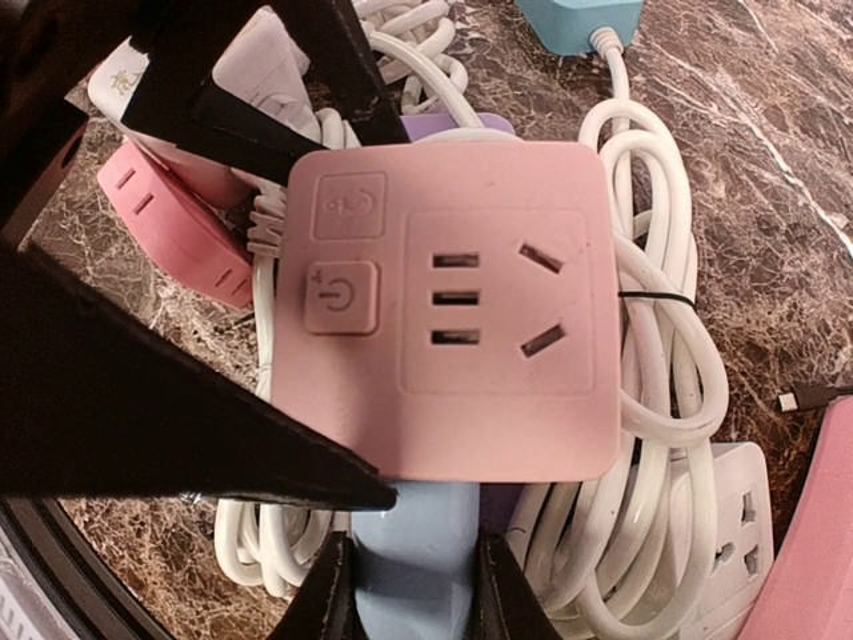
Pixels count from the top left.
direction to move the white plug seen at (x=744, y=519) to reach the light blue plug seen at (x=564, y=26), left or right: left
Carrying the pink block seen at (x=477, y=372) to the white plug seen at (x=744, y=519) means a horizontal move to the right in the frame.
Sliding the white plug seen at (x=744, y=519) over to the pink block seen at (x=477, y=372) would move it in the image in this vertical direction: up.
